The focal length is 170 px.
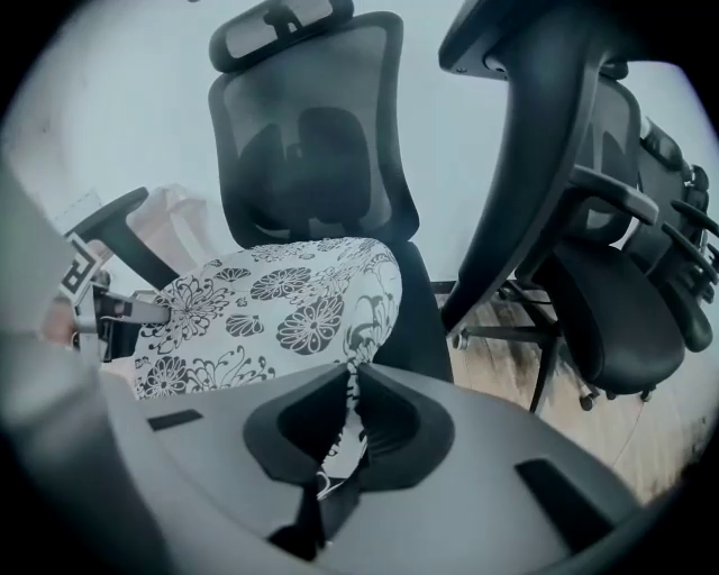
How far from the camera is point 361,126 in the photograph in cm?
24.3

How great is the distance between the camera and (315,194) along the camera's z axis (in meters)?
0.324

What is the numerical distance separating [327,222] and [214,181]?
1.924 ft

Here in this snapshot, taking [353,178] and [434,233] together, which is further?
[434,233]

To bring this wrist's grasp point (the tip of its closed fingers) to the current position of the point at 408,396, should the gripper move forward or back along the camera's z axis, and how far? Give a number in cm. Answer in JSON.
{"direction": "back", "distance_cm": 4.2}

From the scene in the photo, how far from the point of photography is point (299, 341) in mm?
144

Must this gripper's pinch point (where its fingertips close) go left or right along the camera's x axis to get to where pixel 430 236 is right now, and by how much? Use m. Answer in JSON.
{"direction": "right", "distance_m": 0.271}

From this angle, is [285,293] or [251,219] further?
[251,219]

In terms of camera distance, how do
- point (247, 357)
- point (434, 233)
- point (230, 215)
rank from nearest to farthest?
point (247, 357)
point (230, 215)
point (434, 233)

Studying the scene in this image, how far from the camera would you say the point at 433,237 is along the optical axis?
1.921 feet

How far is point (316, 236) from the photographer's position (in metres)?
0.382

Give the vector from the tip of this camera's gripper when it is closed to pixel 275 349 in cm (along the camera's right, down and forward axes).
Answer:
(-7.1, 0.9, 3.8)

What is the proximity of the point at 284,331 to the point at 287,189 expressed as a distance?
31.5 centimetres

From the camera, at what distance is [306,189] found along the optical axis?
32.0 cm

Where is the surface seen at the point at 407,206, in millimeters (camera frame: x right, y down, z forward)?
(96, -154, 312)

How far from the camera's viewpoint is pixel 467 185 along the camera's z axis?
0.438m

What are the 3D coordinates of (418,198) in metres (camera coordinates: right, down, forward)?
(0.191, -0.275, 0.494)

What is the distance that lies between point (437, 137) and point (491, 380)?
78.8 cm

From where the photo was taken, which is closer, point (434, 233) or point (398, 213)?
point (398, 213)

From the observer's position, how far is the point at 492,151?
34.7 centimetres

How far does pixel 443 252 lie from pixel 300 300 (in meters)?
0.608

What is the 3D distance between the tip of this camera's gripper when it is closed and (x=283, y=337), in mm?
78

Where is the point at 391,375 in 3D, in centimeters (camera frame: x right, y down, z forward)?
(1.8, 4.9, 8.4)

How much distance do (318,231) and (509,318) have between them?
83.8 cm

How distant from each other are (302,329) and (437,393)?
12.3 cm

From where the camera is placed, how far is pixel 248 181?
1.058 ft

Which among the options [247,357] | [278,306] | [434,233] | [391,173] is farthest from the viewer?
[434,233]
